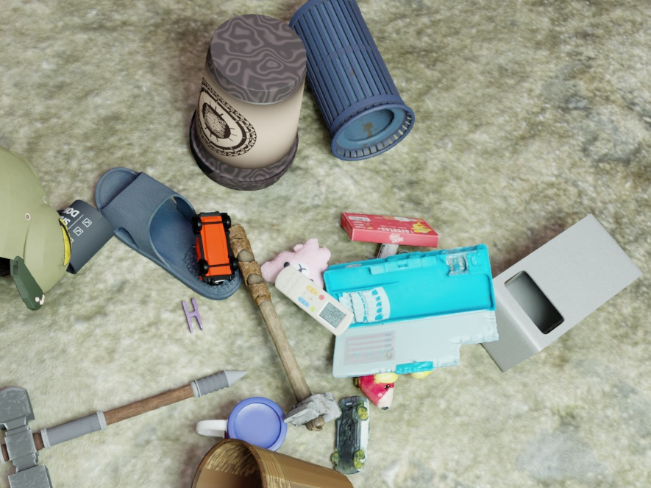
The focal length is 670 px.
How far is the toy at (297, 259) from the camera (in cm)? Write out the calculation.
Edge pixels: (260, 265), (328, 265)
Actual span: about 9.9 cm
Apparent span = 328 - 260 = 68 px
Depth = focal length * actual span / apparent span = 670 * 9.9 / 68 = 97.5 cm
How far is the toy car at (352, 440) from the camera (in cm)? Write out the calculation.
Edge pixels: (356, 395), (346, 474)
Actual span: about 10.7 cm
Apparent span = sqrt((356 - 346)^2 + (474 - 395)^2) = 80 px
Depth = focal length * actual span / apparent span = 670 * 10.7 / 80 = 89.6 cm
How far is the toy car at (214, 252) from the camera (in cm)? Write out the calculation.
Edge pixels: (209, 212), (218, 284)
Actual span: about 10.0 cm
Apparent span = sqrt((218 - 209)^2 + (284 - 212)^2) = 73 px
Depth = focal length * actual span / apparent span = 670 * 10.0 / 73 = 91.8 cm
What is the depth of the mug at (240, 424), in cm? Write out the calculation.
Edge pixels: (198, 422), (283, 441)
Actual span: about 11.3 cm
Apparent span = sqrt((283 - 198)^2 + (441 - 422)^2) = 87 px
Depth = focal length * actual span / apparent span = 670 * 11.3 / 87 = 87.0 cm
